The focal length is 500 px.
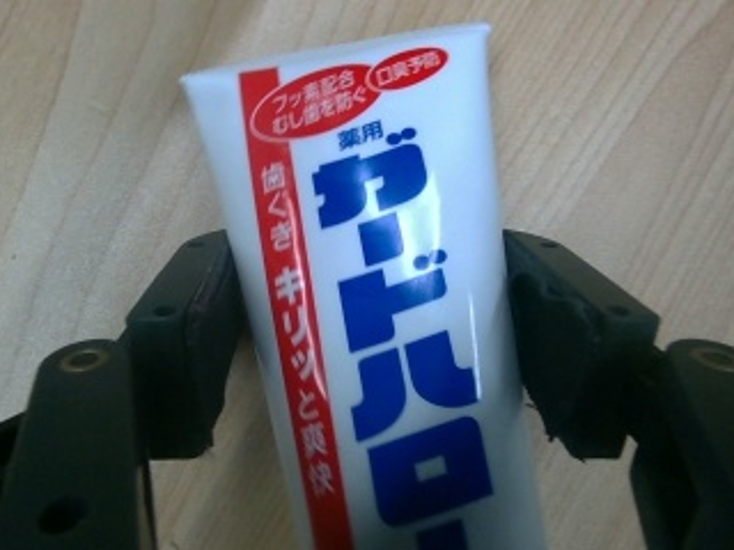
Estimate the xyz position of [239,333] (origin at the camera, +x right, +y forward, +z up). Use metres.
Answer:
(-0.023, 0.089, -0.011)

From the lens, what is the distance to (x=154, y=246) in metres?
0.104

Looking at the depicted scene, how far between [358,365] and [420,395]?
0.011m

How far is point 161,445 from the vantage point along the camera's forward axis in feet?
0.242

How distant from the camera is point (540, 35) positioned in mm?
112

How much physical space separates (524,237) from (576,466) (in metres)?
0.052

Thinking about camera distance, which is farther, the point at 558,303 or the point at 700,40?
the point at 700,40

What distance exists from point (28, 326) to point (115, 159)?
4.1 cm

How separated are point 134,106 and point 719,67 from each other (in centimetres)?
12.9

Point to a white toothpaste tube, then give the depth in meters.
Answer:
(365,285), 0.078 meters

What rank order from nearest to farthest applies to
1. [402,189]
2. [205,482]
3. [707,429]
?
[707,429] → [402,189] → [205,482]

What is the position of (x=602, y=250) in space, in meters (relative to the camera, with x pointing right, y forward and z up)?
(0.050, 0.111, 0.005)

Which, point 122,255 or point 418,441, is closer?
point 418,441

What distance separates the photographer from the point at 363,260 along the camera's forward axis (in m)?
0.079

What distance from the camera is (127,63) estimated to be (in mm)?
106

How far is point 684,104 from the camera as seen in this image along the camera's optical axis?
4.48 inches

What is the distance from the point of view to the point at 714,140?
11.4 cm

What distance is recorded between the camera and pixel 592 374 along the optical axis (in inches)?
2.87
